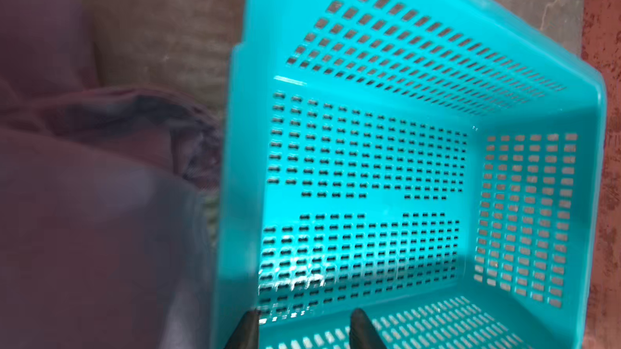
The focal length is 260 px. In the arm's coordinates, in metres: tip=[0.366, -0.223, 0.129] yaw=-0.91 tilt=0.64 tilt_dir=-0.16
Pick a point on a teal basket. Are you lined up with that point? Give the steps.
Teal basket: at (412, 158)
Where the gripper would land if lowered straight down: (231, 238)
Error right in the picture ≈ 0.192 m
Error up in the picture ≈ 0.055 m
Picture right, in the arm's axes = (cos(yaw), sin(yaw)) = (cos(-0.91), sin(-0.91)) = (0.614, -0.790)
Picture up, in the arm's axes = (-sin(yaw), cos(yaw)) = (0.790, 0.614)
Move = error right * picture right + error up * picture up = 0.192 * (0.614, -0.790) + 0.055 * (0.790, 0.614) = (0.161, -0.118) m
Target = tip + move = (0.366, -0.223) + (0.161, -0.118) = (0.527, -0.341) m
Length of the move = sqrt(0.161^2 + (-0.118)^2) = 0.200 m
Lined up (within 0.02 m)? 0.200 >= 0.02, so no
